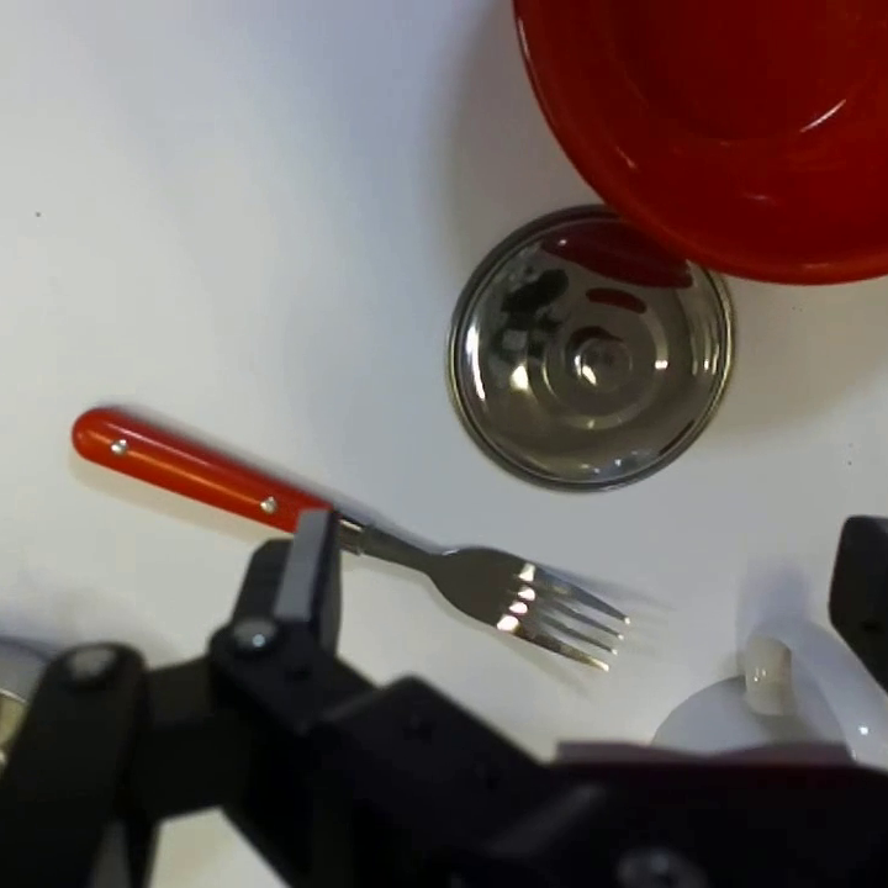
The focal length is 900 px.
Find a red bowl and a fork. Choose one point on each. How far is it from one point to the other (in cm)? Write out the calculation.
Red bowl: at (814, 137), depth ≈ 28.1 cm
Fork: at (513, 593), depth ≈ 31.7 cm
Gap in the image plane ≈ 17.2 cm
Depth gap = 31.7 - 28.1 = 3.6 cm
Straight-line distance = √(gap in the image plane² + depth gap²) = √(17.2² + 3.6²) = 17.6 cm
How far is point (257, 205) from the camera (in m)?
0.28
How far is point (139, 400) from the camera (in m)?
0.30
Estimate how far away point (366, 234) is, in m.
0.29
